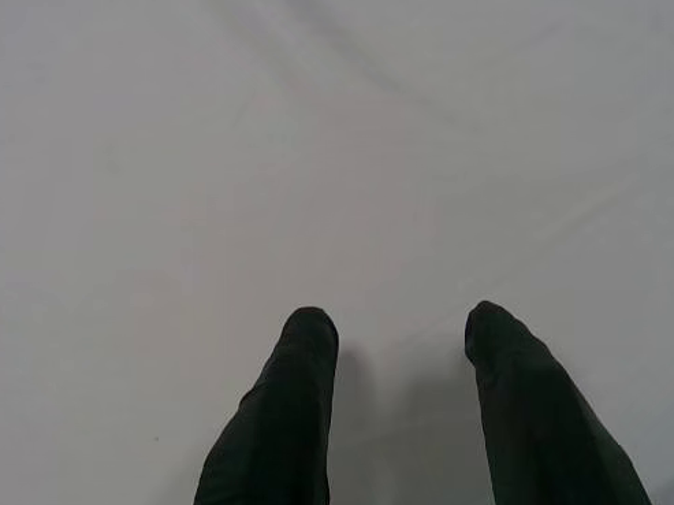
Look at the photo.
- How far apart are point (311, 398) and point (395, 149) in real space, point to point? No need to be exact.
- 5 inches
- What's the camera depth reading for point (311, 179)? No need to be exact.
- 8 inches
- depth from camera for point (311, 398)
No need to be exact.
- 3 inches
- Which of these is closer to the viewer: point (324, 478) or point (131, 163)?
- point (324, 478)
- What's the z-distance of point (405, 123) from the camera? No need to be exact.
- 8 inches
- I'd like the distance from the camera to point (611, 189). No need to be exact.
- 7 inches
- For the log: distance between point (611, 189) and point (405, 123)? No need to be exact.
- 3 inches
